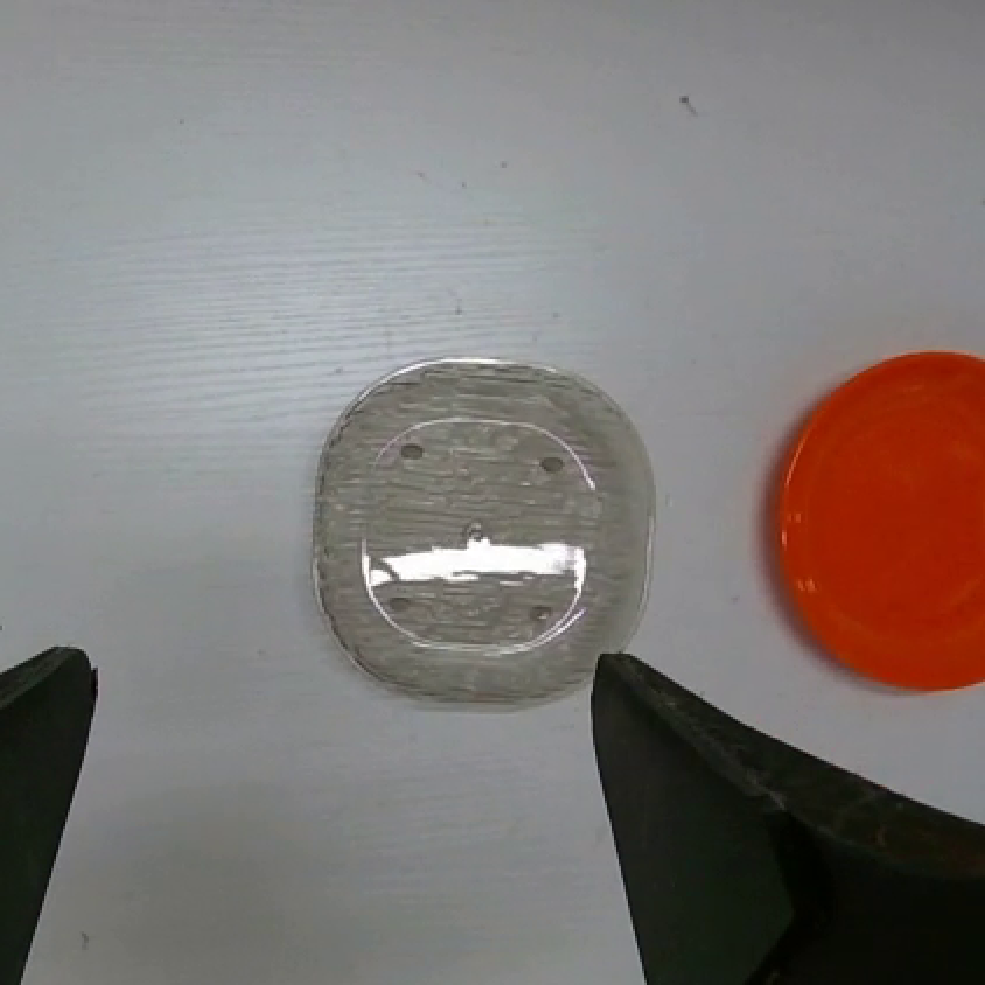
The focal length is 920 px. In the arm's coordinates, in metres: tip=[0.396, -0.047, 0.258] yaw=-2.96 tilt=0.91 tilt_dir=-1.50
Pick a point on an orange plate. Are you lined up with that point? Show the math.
Orange plate: pixel (934, 488)
Going straight down, the gripper lands at: (282, 617)
Error right in the image ~ 0.297 m
Error up in the image ~ 0.057 m
Image right, in the arm's axes = (cos(yaw), sin(yaw)) = (cos(-2.96), sin(-2.96)) = (-0.984, -0.181)
Image up, in the arm's axes = (-sin(yaw), cos(yaw)) = (0.181, -0.984)
Move = error right * image right + error up * image up = 0.297 * (-0.984, -0.181) + 0.057 * (0.181, -0.984) = (-0.282, -0.110) m
New position = tip + move = (0.396, -0.047) + (-0.282, -0.110) = (0.114, -0.157) m
Distance to move = sqrt((-0.282)**2 + (-0.110)**2) = 0.303 m
Lined up (within 0.02 m)? 0.303 >= 0.02, so no
